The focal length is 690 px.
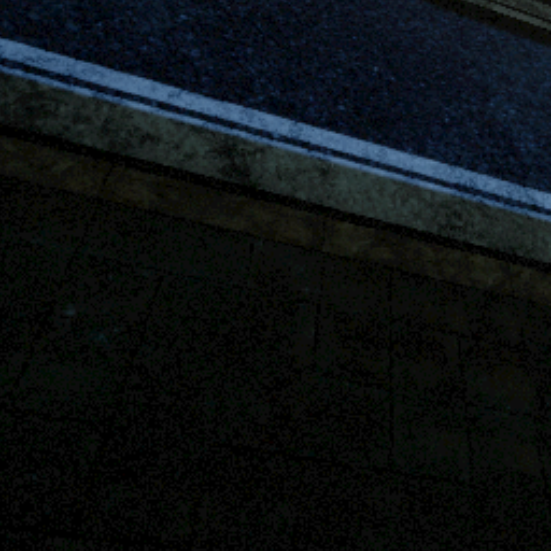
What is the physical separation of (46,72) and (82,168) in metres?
0.87

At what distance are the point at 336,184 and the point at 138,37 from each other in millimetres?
1780

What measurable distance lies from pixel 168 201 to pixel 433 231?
168 centimetres

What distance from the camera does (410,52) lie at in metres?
5.72

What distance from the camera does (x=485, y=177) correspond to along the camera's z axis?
16.1ft

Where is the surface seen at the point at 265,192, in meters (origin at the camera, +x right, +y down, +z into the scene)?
(-0.06, -0.52, 4.34)

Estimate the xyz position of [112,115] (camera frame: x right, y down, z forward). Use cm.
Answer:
(-98, -99, 438)

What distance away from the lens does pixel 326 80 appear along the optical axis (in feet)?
16.9

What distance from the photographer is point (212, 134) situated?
4.49 m

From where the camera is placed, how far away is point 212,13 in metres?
5.31

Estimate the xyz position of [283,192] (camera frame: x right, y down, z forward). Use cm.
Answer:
(5, -52, 437)

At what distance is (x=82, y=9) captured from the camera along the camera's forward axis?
493 centimetres

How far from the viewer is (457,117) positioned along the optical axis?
5.31 metres

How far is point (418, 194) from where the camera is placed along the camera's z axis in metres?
4.62

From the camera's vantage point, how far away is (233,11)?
5.40m
